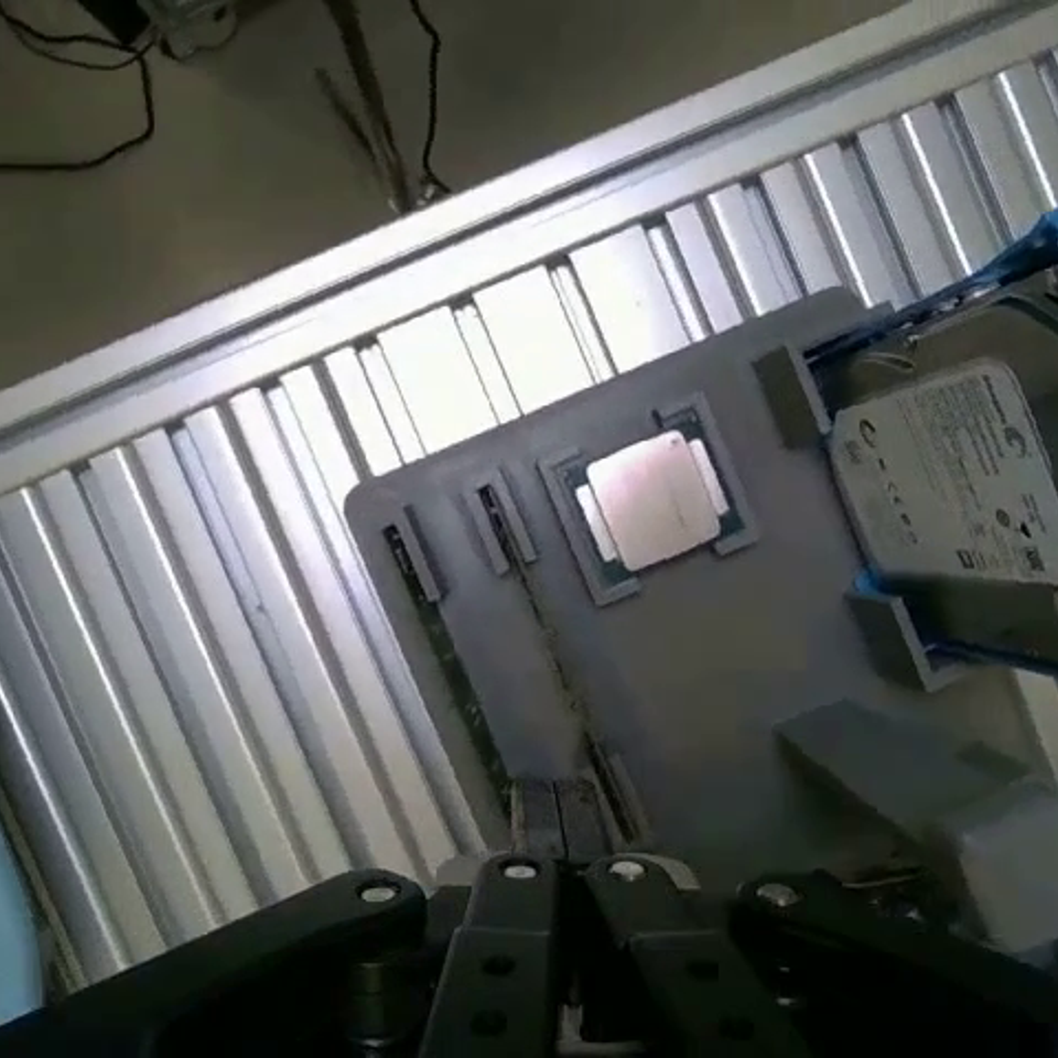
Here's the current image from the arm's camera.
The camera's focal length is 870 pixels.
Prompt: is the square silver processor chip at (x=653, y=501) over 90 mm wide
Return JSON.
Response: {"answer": false}

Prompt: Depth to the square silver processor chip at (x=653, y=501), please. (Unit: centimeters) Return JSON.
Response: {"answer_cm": 30.9}

